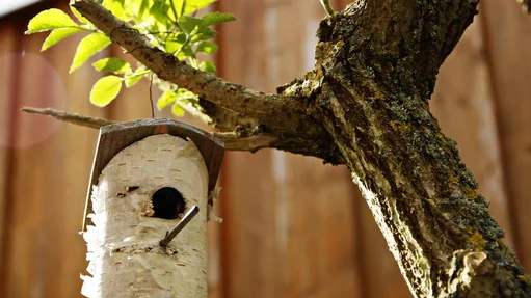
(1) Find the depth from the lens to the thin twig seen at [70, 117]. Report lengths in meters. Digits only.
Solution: 1.238
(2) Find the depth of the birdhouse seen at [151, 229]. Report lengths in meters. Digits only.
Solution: 1.135
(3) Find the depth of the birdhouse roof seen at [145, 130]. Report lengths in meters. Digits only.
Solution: 1.179
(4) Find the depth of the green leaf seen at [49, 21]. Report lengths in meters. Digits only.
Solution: 1.178
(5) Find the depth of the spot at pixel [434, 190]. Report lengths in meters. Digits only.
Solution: 1.008
